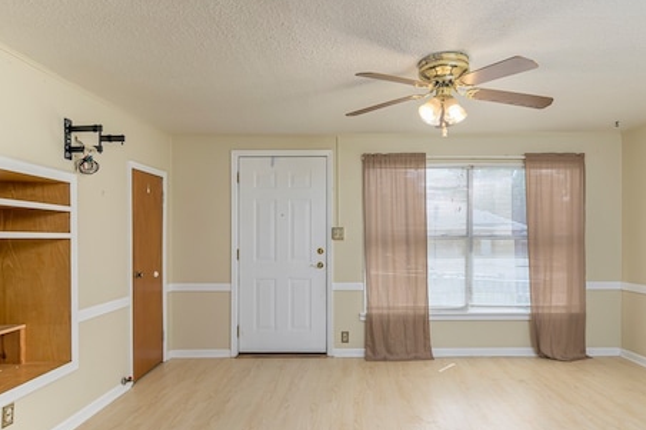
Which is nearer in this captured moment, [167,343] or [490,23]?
[490,23]

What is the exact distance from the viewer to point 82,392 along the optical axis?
296 centimetres

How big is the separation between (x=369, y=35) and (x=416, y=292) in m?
2.72

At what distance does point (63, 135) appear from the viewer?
293 cm

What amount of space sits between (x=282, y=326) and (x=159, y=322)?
3.89 feet

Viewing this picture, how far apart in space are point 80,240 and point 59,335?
632 millimetres

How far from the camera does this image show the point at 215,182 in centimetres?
447

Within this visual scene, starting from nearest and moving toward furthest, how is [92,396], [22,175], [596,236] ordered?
[22,175], [92,396], [596,236]

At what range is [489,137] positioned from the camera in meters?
4.30

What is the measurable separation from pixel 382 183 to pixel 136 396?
2873 millimetres

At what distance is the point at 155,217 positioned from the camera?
4.14m

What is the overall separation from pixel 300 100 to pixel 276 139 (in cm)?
122

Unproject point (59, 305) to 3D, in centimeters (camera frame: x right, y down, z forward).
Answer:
(-170, 59, 284)

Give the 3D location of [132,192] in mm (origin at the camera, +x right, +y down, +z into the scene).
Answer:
(-1594, -180, 3708)

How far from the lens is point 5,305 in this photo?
2.85m

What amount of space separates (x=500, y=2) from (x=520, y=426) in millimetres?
2502

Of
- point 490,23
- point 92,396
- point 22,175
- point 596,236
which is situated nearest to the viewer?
point 490,23

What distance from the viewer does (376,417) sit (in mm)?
2814

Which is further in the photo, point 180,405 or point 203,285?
point 203,285

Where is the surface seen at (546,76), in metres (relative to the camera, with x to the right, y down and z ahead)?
(1.45, -0.89, 2.68)

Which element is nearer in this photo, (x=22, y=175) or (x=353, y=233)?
(x=22, y=175)

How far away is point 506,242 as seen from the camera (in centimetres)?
424

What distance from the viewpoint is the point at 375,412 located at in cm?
291
